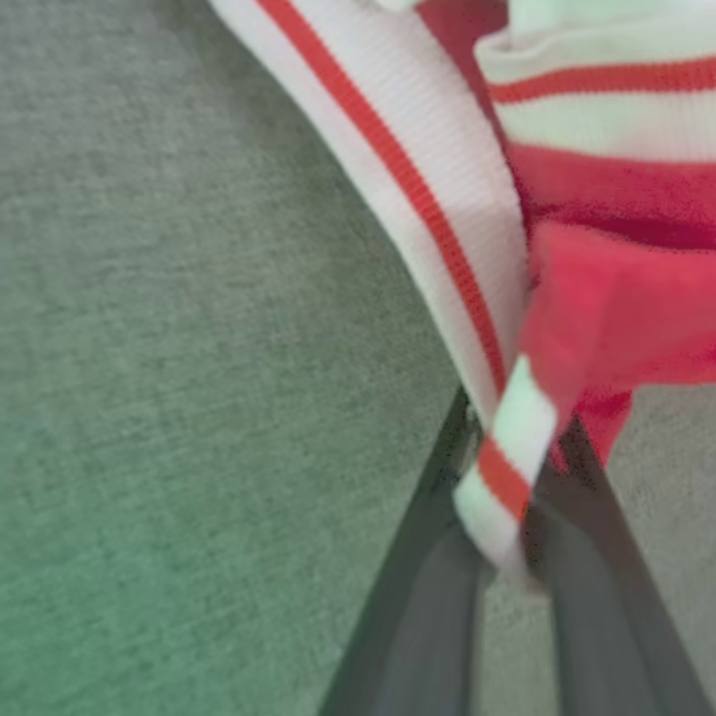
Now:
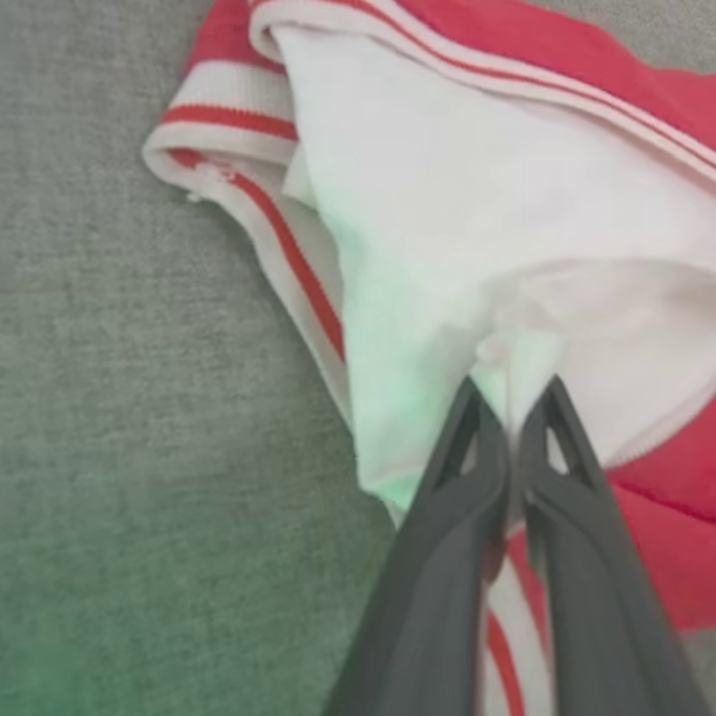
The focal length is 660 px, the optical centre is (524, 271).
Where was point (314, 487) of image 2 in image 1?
[276, 282]
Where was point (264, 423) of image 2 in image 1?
[214, 213]
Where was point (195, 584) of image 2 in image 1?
[155, 379]
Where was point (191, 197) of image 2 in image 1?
out of view
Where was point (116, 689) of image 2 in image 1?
[84, 477]
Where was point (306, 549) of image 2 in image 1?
[272, 345]
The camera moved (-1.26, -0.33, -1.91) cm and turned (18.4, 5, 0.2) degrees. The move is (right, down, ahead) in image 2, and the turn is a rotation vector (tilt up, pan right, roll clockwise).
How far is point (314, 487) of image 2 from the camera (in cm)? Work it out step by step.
Match in image 1: (276, 282)
Lens distortion: small
Without the rotation = (276, 282) rotated by (-18.4, -5, -0.2) degrees = (190, 509)
Parallax in x = 190 − 314 = -124 px
Pixels from centre = 190 − 524 = -334 px
Depth = (focal length × move right − pixels from centre × move ahead) ÷ parallax = (660 × (-1.26) − (-334) × (-1.91)) ÷ (-124) = (-831.6 − 637.94) ÷ (-124) = -1469.54 ÷ (-124) = 11.9 cm
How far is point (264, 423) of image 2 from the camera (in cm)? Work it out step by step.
Match in image 1: (214, 213)
Lens distortion: small
Without the rotation = (214, 213) rotated by (-18.4, -5, -0.2) degrees = (131, 432)
Parallax in x = 131 − 264 = -133 px
Pixels from centre = 131 − 524 = -393 px
Depth = (focal length × move right − pixels from centre × move ahead) ÷ parallax = (660 × (-1.26) − (-393) × (-1.91)) ÷ (-133) = (-831.6 − 750.63) ÷ (-133) = -1582.23 ÷ (-133) = 11.9 cm
